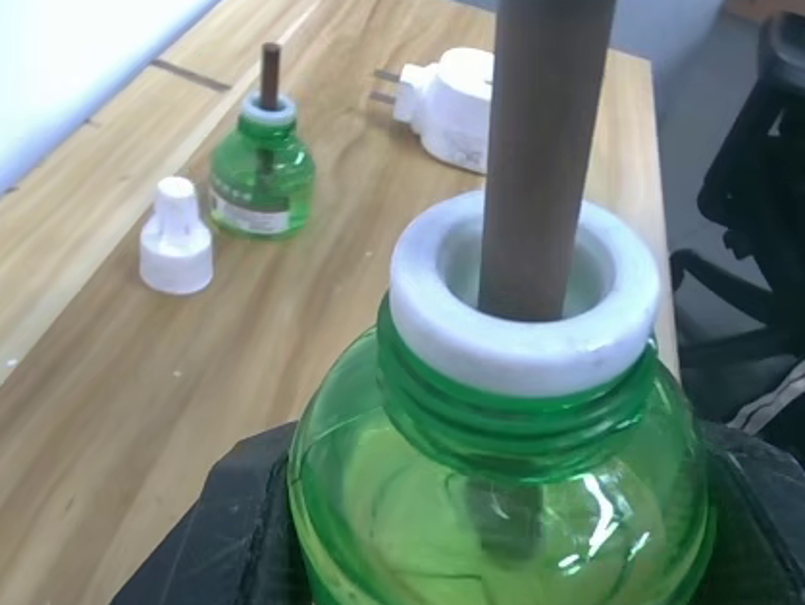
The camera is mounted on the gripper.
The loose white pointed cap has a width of 2 centimeters.
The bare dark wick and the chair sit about 76 centimeters from each other.
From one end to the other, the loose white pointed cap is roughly 4 centimeters.
